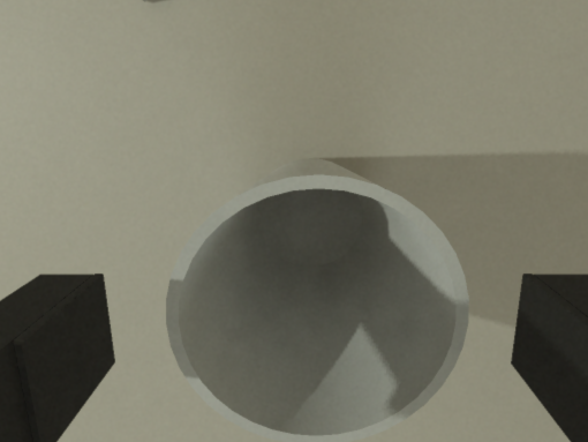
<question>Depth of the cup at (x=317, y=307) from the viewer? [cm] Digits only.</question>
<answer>15.8</answer>
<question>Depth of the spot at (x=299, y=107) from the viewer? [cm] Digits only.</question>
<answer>16.8</answer>
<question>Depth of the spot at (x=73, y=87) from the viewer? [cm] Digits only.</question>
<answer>16.8</answer>
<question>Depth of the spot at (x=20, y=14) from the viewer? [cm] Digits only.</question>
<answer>16.0</answer>
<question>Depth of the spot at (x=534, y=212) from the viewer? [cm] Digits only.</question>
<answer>18.0</answer>
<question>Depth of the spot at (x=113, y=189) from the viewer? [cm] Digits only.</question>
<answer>18.0</answer>
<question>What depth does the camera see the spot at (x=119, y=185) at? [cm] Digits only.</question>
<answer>18.0</answer>
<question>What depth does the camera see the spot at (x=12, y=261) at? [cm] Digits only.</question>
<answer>19.1</answer>
